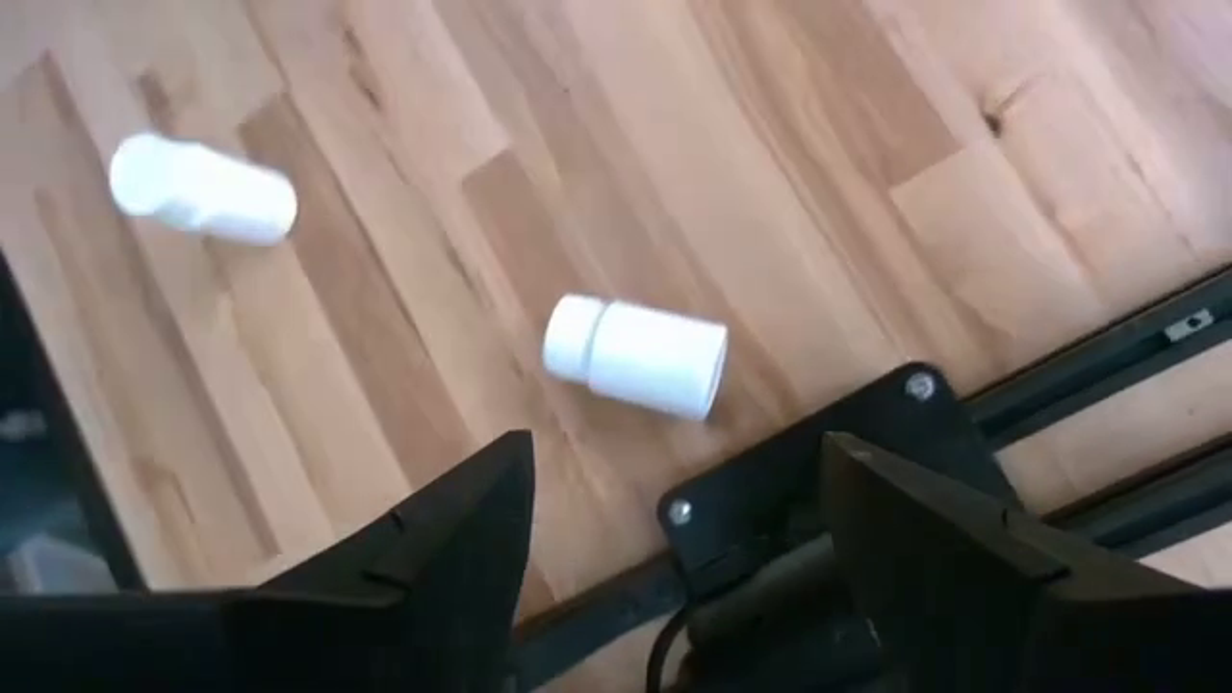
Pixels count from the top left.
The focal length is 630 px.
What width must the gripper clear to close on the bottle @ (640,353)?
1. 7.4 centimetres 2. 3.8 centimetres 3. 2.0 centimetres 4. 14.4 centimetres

2

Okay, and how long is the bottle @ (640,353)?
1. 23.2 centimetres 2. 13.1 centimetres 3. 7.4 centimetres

3

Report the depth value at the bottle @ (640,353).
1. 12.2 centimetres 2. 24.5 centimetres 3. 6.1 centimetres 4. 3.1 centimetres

2

